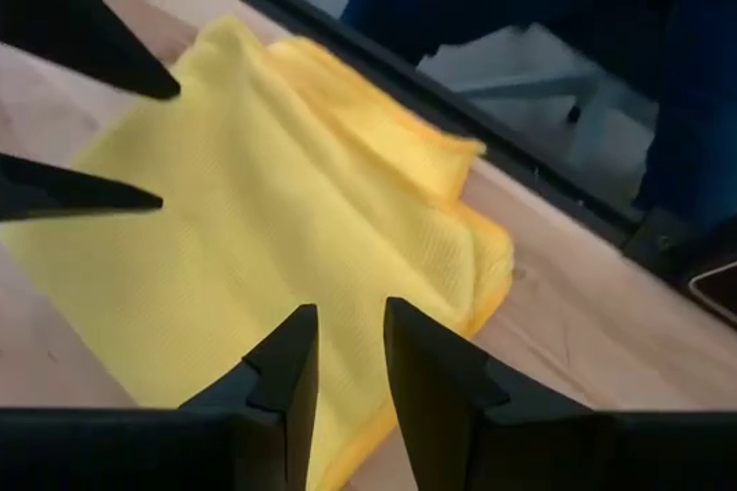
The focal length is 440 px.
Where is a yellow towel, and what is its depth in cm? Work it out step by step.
Location: (305, 177)
Opposite edges: (135, 398), (396, 105)
Apparent size = √((396 − 135)² + (398 − 105)²) = 392 px
Real size ≈ 15.1 cm
Distance = focal length × real size ÷ apparent size = 440 × 15.1 ÷ 392 = 16.9 cm
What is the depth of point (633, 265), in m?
0.168
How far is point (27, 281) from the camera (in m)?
0.192
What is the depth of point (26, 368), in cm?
18.0
